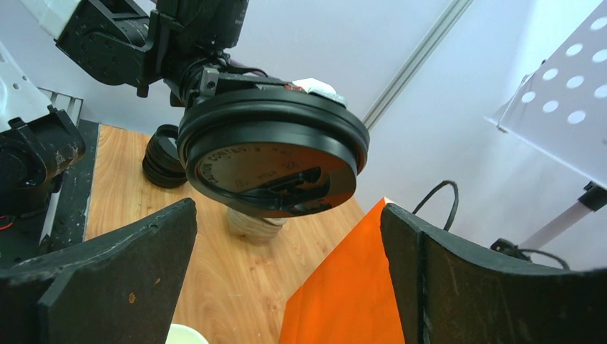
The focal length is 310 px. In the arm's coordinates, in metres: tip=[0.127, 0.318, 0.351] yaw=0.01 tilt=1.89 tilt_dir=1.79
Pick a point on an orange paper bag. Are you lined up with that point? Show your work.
Orange paper bag: pixel (342, 311)
Where the gripper would land, going straight down: (288, 207)
Offset right in the picture ≈ 0.161 m
Offset up in the picture ≈ 0.110 m (measured parallel to the ground, though from here the point appears below the landing spot)
Picture right, in the arm's axes = (cos(yaw), sin(yaw)) = (cos(0.01), sin(0.01)) = (1.000, 0.010)
Picture up, in the arm's axes = (-sin(yaw), cos(yaw)) = (-0.010, 1.000)
Move = offset right * picture right + offset up * picture up = 0.161 * (1.000, 0.010) + 0.110 * (-0.010, 1.000) = (0.160, 0.112) m
New position = tip + move = (0.127, 0.318) + (0.160, 0.112) = (0.287, 0.430) m
Length of the move = sqrt(0.160^2 + 0.112^2) = 0.195 m
Lined up (within 0.02 m)? 0.195 >= 0.02, so no
